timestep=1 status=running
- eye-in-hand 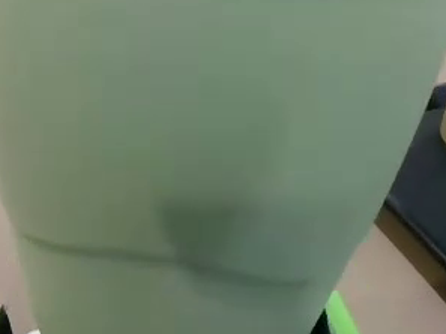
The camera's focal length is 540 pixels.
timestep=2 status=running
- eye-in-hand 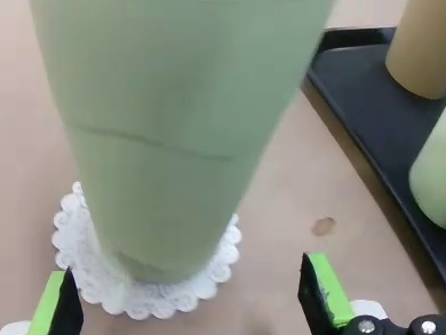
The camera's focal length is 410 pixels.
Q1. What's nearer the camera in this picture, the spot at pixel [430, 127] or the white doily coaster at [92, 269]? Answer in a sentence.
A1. Checking the spot at pixel [430, 127] against the white doily coaster at [92, 269], the one with less depth is the white doily coaster at [92, 269].

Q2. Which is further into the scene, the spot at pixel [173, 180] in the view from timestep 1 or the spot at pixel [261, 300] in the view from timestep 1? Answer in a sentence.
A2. Between the spot at pixel [173, 180] in the view from timestep 1 and the spot at pixel [261, 300] in the view from timestep 1, the greater distance from the camera belongs to the spot at pixel [261, 300] in the view from timestep 1.

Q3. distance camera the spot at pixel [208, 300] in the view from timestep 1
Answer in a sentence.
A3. The z-distance from the camera to the spot at pixel [208, 300] in the view from timestep 1 is 8.3 cm.

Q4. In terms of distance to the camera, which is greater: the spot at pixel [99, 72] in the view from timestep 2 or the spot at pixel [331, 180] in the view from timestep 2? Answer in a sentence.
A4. In terms of distance to the camera, between the spot at pixel [99, 72] in the view from timestep 2 and the spot at pixel [331, 180] in the view from timestep 2 the larger belongs to the spot at pixel [331, 180] in the view from timestep 2.

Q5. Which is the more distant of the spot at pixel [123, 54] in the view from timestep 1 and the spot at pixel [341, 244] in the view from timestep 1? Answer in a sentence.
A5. Between the spot at pixel [123, 54] in the view from timestep 1 and the spot at pixel [341, 244] in the view from timestep 1, the one lying at greater depth is the spot at pixel [341, 244] in the view from timestep 1.

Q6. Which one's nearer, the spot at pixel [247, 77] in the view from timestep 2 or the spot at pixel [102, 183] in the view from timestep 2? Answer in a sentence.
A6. From the camera's viewpoint, the closer of the spot at pixel [247, 77] in the view from timestep 2 and the spot at pixel [102, 183] in the view from timestep 2 is the spot at pixel [247, 77] in the view from timestep 2.

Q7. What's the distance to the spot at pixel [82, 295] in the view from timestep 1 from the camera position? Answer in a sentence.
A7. The camera is separated from the spot at pixel [82, 295] in the view from timestep 1 by 8.8 cm.

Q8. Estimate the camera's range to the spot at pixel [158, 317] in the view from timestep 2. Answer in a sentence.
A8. The spot at pixel [158, 317] in the view from timestep 2 sits 18.5 cm from the camera.

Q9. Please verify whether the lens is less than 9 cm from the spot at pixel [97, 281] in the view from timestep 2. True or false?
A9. false

